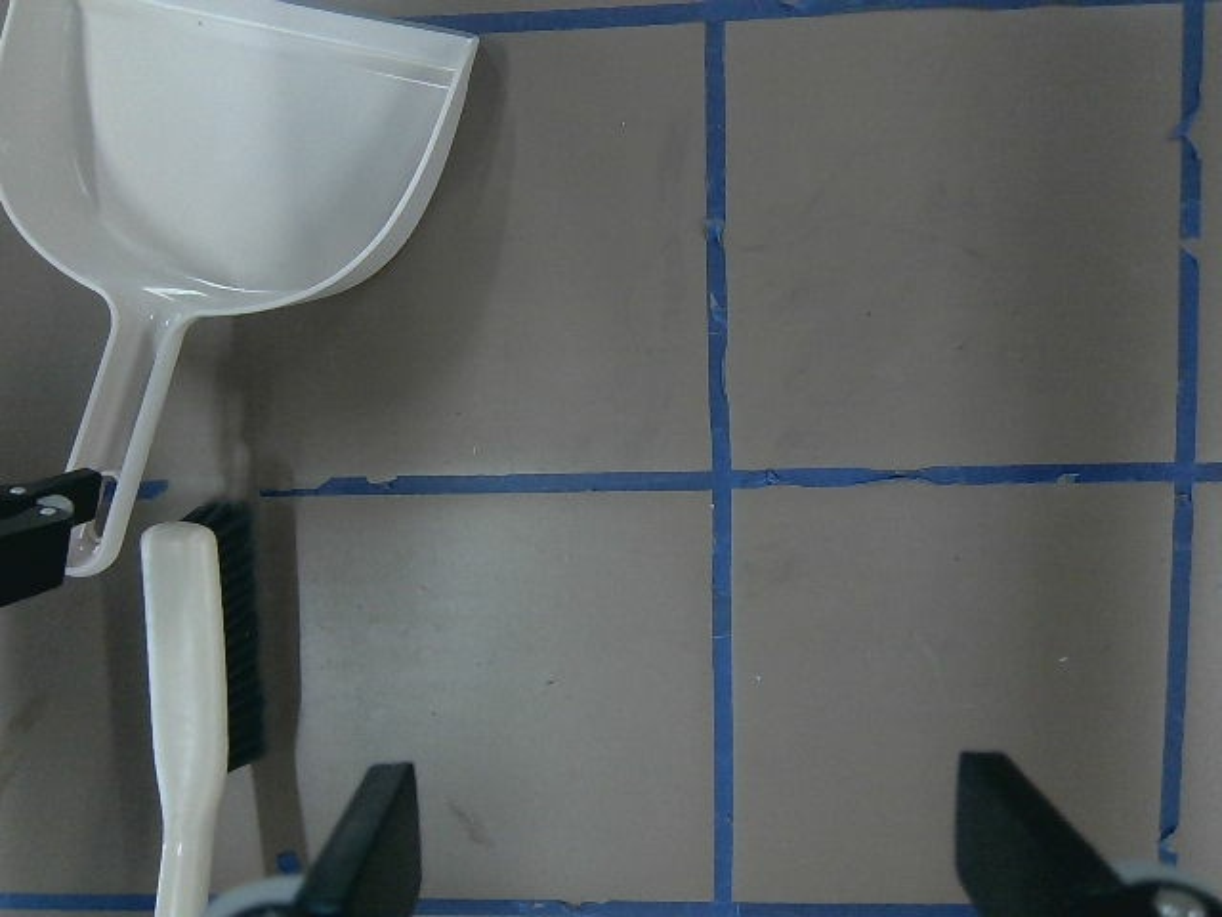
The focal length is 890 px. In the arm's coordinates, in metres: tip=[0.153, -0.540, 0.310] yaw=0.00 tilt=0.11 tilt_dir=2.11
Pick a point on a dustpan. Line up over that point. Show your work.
Dustpan: pixel (214, 157)
Going straight down, the gripper lands at: (673, 555)
Gap right in the image ≈ -0.235 m
Gap up in the image ≈ 0.216 m
Image right, in the arm's axes = (cos(yaw), sin(yaw)) = (cos(0.00), sin(0.00)) = (1.000, 0.000)
Image up, in the arm's axes = (-sin(yaw), cos(yaw)) = (0.000, 1.000)
Move = gap right × image right + gap up × image up = -0.235 × (1.000, 0.000) + 0.216 × (0.000, 1.000) = (-0.235, 0.216) m
New position = tip + move = (0.153, -0.540) + (-0.235, 0.216) = (-0.082, -0.324) m
Length of the move = √((-0.235)² + 0.216²) = 0.319 m
Lined up before moving (within 0.02 m)? 0.319 ≥ 0.02, so no
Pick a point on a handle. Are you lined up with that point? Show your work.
Handle: pixel (128, 392)
Going straight down, the gripper lands at: (673, 555)
Gap right in the image ≈ -0.250 m
Gap up in the image ≈ 0.090 m
Image right, in the arm's axes = (cos(yaw), sin(yaw)) = (cos(0.00), sin(0.00)) = (1.000, 0.000)
Image up, in the arm's axes = (-sin(yaw), cos(yaw)) = (0.000, 1.000)
Move = gap right × image right + gap up × image up = -0.250 × (1.000, 0.000) + 0.090 × (0.000, 1.000) = (-0.250, 0.090) m
New position = tip + move = (0.153, -0.540) + (-0.250, 0.090) = (-0.097, -0.450) m
Length of the move = √((-0.250)² + 0.090²) = 0.266 m
Lined up (within 0.02 m)? 0.266 ≥ 0.02, so no
